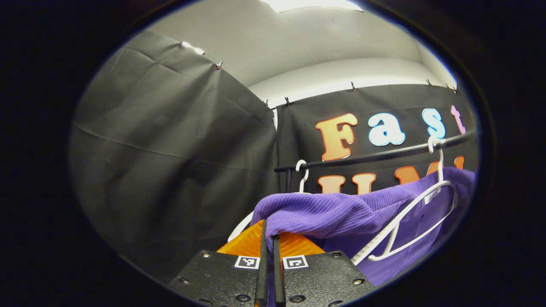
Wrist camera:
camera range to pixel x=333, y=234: 10.2 cm
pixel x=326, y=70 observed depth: 165.8 cm
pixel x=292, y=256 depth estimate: 6.4 cm
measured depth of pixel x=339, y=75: 153.3 cm
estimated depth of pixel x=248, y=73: 201.2 cm
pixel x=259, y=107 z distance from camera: 94.0 cm
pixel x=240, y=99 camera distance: 74.7 cm
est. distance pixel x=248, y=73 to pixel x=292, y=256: 266.4 cm
